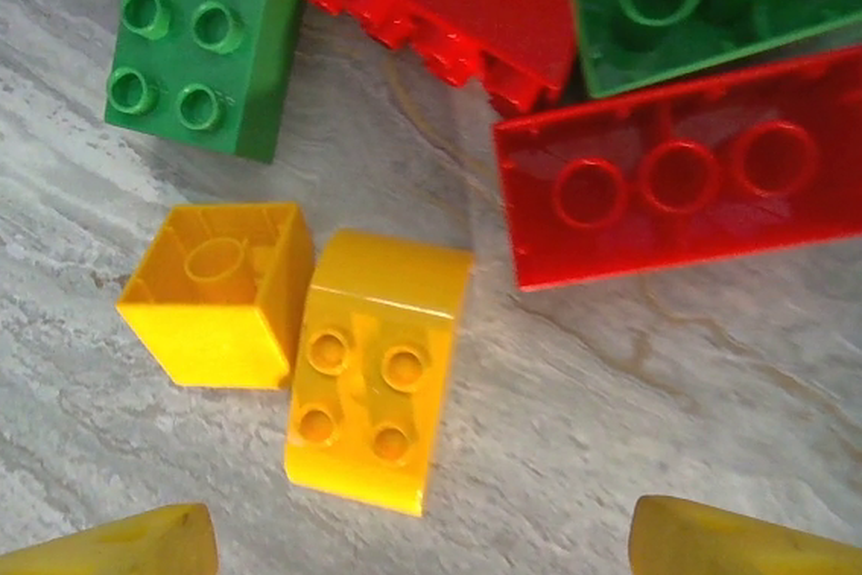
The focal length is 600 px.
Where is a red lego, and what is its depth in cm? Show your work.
Pixel: (751, 160)
Edges: (680, 83), (710, 259)
Size in pixels = sqrt((710 - 680)^2 + (259 - 83)^2) = 179 px
True size ≈ 3.1 cm
Distance = focal length * true size / size in pixels = 600 * 3.1 / 179 = 10.4 cm
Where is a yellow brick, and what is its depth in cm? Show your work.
Pixel: (382, 311)
Edges: (346, 496), (397, 239)
Size in pixels = sqrt((397 - 346)^2 + (496 - 239)^2) = 262 px
True size ≈ 5.7 cm
Distance = focal length * true size / size in pixels = 600 * 5.7 / 262 = 13.1 cm
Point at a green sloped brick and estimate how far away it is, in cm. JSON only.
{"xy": [210, 15], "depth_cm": 11.9}
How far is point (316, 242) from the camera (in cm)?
14.2
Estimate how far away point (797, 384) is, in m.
0.127
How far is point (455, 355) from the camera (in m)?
0.140
